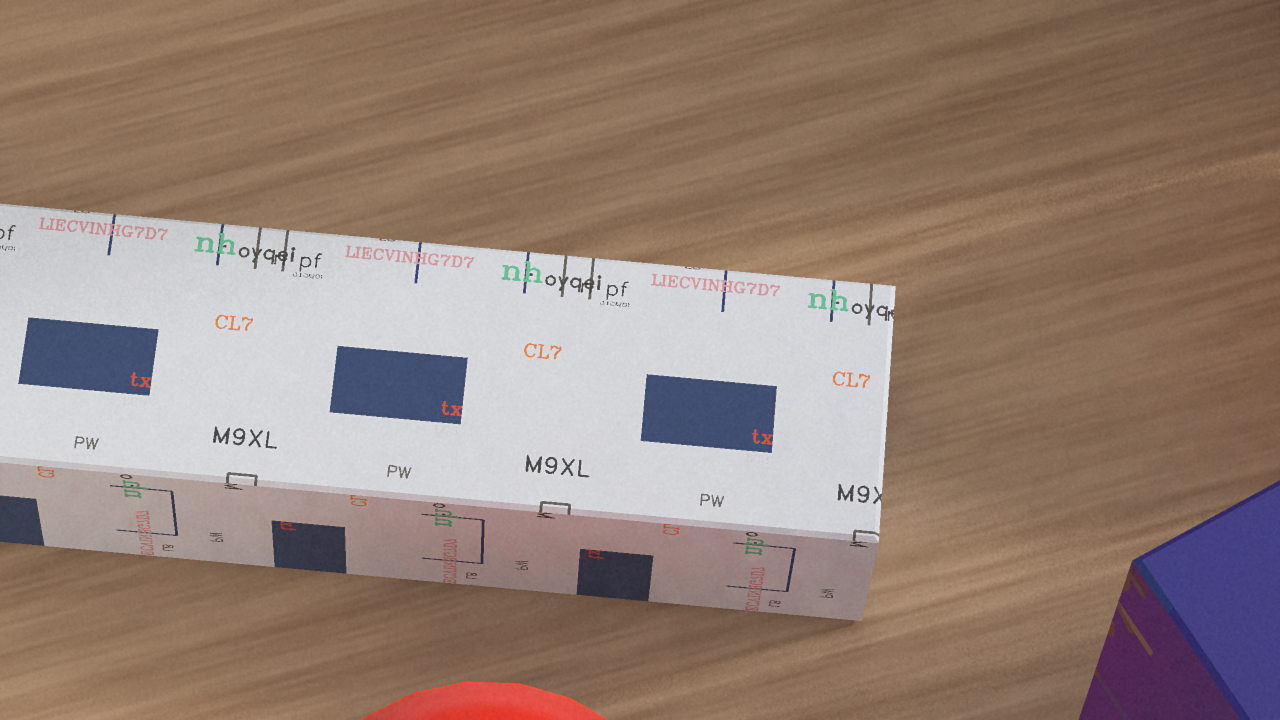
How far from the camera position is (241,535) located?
0.802 meters

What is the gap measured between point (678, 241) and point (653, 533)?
0.245ft

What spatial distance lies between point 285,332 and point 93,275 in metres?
0.033

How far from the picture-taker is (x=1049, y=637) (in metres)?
0.814

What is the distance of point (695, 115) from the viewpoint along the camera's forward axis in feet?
2.804

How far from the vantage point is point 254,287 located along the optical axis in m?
0.798

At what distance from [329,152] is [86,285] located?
6.8cm

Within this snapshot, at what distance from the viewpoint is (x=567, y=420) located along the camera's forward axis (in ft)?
2.592

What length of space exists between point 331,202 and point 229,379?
63 mm

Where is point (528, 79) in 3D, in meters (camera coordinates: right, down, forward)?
(-0.020, -0.050, 0.857)

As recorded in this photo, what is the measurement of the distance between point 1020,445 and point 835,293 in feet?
0.164

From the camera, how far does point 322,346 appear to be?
31.26 inches

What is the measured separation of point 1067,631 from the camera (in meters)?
0.815

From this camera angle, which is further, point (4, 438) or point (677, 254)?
point (677, 254)

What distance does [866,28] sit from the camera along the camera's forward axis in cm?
86.4

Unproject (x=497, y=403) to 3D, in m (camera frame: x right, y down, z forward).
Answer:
(-0.023, 0.007, 0.791)

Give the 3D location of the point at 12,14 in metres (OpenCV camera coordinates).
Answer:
(-0.111, -0.061, 0.858)

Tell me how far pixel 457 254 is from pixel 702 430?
0.168 ft

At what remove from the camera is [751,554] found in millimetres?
792

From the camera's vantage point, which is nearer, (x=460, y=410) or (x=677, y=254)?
(x=460, y=410)
